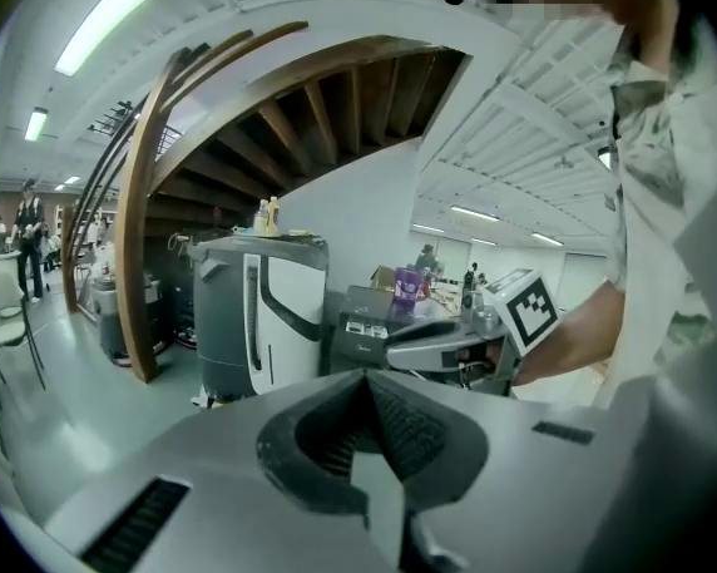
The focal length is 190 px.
**Question:** From the camera's point of view, which is nearer: the white-and-grey appliance at pixel x=268, y=317 or the spot at pixel x=359, y=161?
**Answer:** The white-and-grey appliance at pixel x=268, y=317.

**Question:** Estimate the distance from the camera to the spot at pixel x=327, y=206. No need to be exact.
**Answer:** Around 199 cm.

**Question:** Which is further off, the spot at pixel x=474, y=146 or the spot at pixel x=357, y=114?
**Answer:** The spot at pixel x=474, y=146.

**Question:** What distance separates the white-and-grey appliance at pixel x=268, y=317 from the spot at pixel x=357, y=114? No need to be exact.
**Answer:** Around 160 cm.

**Question:** How far is the spot at pixel x=459, y=139 from where the picture was taken? No need to be exact.
**Answer:** Around 181 cm.

**Question:** What's the spatial distance between the spot at pixel x=327, y=206 and the spot at pixel x=296, y=193? No need to be exact.
**Answer:** Around 38 cm.

**Question:** Has the spot at pixel x=399, y=222 got more than 100 cm of space between it and the camera? (Y/N)
**Answer:** Y.

**Question:** Give me the range from the camera to the spot at pixel x=296, y=193. No need to be exact.
**Answer:** Around 192 cm.

